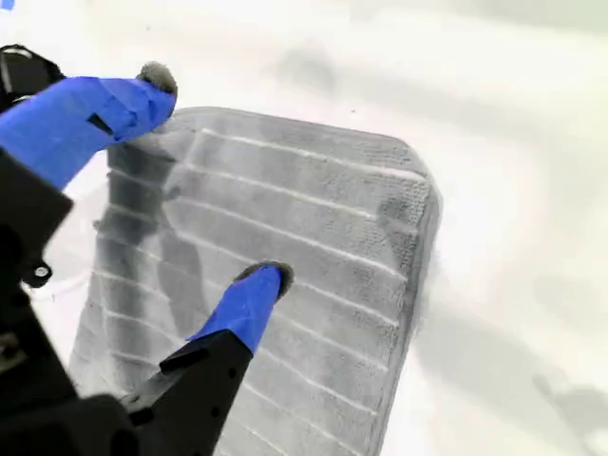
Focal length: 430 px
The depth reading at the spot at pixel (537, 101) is 17.8 cm.
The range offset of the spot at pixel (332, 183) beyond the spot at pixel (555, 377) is 5.4 cm.
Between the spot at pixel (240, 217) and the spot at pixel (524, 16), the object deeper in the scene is the spot at pixel (240, 217).
